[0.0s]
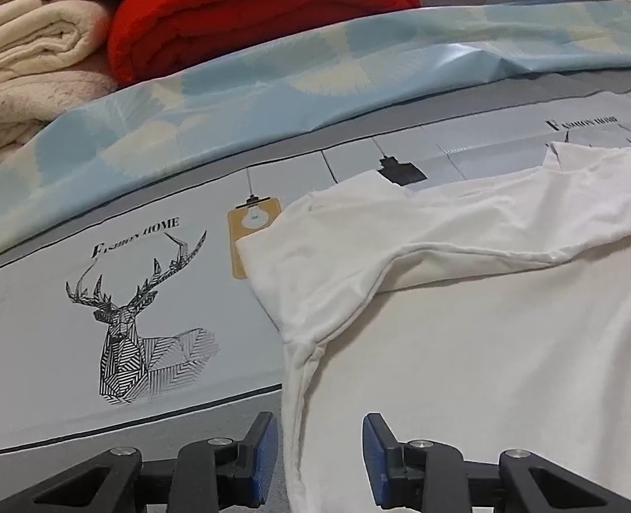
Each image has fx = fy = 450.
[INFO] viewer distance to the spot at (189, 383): 0.36 m.
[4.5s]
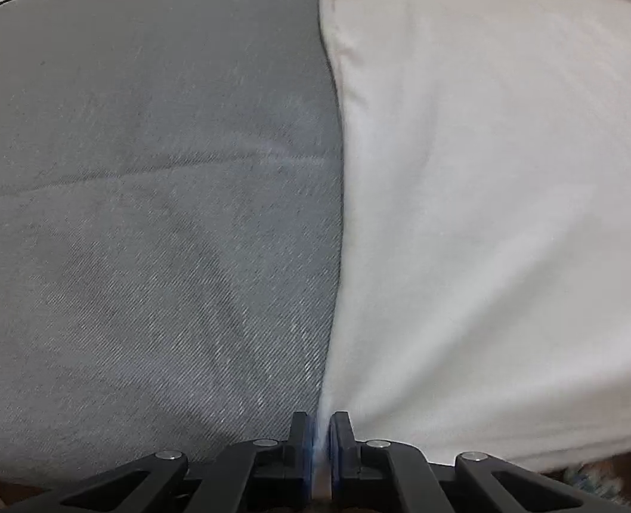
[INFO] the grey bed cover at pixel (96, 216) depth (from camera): 0.20 m.
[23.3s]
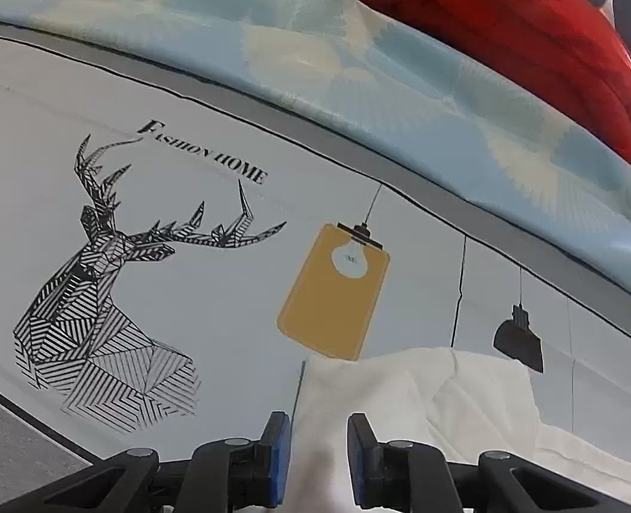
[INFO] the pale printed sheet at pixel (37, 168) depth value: 0.31 m.
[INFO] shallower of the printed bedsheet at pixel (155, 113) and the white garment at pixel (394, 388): The white garment.
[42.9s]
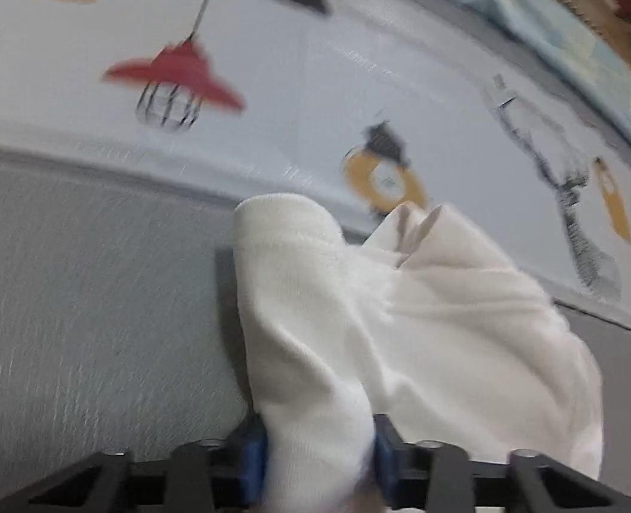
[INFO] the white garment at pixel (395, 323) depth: 0.18 m.
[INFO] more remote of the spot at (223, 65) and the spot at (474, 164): The spot at (474, 164).
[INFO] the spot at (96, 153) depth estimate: 0.18 m.
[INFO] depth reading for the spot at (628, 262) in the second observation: 0.21 m.
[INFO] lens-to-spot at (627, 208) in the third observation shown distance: 0.56 m.
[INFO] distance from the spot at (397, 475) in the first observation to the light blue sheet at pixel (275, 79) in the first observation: 0.72 m.
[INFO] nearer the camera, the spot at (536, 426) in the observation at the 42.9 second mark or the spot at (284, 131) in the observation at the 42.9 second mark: The spot at (536, 426) in the observation at the 42.9 second mark.
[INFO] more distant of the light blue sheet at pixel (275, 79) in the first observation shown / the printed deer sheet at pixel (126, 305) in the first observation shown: The light blue sheet.
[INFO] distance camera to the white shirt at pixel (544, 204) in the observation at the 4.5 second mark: 0.21 m.
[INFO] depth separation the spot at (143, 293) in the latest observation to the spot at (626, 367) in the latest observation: 0.18 m.
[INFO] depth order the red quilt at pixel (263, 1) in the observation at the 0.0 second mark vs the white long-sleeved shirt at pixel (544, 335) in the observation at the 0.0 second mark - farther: The red quilt.
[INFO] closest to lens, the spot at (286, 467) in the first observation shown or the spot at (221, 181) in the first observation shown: The spot at (286, 467) in the first observation shown.
